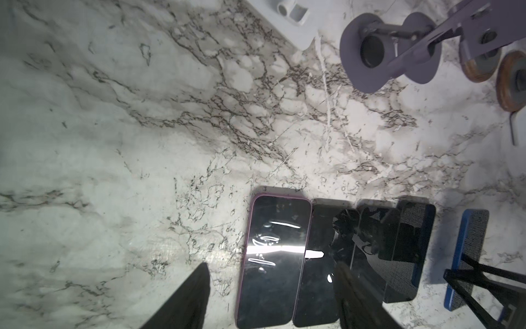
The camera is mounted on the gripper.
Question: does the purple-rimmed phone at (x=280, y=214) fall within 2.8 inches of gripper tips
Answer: no

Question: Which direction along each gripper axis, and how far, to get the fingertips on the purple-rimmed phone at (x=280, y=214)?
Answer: right: 0.5 inches, then down: 1.7 inches, then forward: 3.8 inches

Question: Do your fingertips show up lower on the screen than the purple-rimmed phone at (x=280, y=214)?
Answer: yes

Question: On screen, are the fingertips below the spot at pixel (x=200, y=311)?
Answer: no

